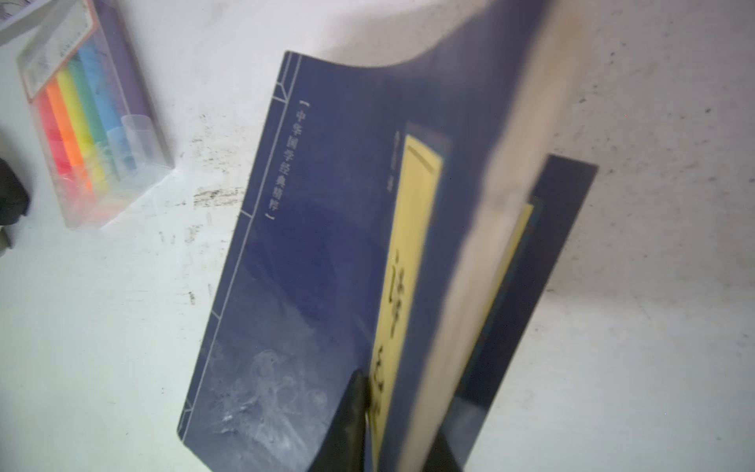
[request] How far do the fingertips need to slide left or right to match up with the tilted navy book at x=326, y=245? (Unit: millimetres) Use signs: + is right.
[reply] -22
[request] From the gripper's perspective, how far above or below its aim is the tilted navy book at x=326, y=245? (Unit: millimetres) Positive means up.
[reply] 34
[request] How far should the end effector advance along its axis to be level with the tilted navy book at x=326, y=245? (Unit: millimetres)
[reply] 35
